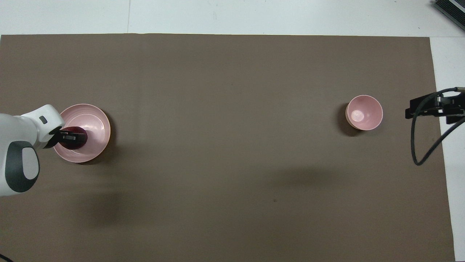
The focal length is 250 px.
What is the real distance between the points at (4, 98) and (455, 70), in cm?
164.6
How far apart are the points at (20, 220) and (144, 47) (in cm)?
71.7
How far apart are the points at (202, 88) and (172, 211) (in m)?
0.439
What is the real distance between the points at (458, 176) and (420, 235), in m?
0.248
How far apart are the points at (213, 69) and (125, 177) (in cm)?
49.0
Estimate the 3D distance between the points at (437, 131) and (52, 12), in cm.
148.9
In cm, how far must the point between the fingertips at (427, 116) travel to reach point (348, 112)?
33.6
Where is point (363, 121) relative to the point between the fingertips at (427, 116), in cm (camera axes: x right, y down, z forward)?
4.5, -0.3, 34.7
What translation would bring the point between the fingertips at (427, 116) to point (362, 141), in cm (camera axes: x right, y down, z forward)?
4.0, 6.7, 34.5
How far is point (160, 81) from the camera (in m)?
0.902
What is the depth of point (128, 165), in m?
0.853
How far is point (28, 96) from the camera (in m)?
0.892
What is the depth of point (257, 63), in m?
0.922
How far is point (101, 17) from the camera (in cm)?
93.9
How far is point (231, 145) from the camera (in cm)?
87.7
